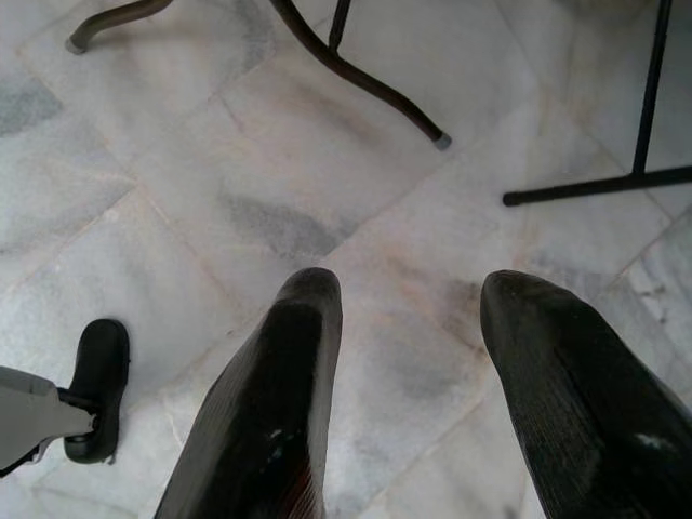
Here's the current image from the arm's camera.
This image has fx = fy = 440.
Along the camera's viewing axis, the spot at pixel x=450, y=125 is 0.72 m out.
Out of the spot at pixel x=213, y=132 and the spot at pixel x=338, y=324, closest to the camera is the spot at pixel x=338, y=324.
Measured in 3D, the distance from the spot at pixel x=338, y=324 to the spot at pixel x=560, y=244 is 0.70 m.
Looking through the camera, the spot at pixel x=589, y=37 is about 0.84 m away.
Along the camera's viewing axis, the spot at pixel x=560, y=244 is 0.70 m out.
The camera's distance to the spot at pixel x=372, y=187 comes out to 0.69 m.
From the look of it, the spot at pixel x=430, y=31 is 0.78 m from the camera.
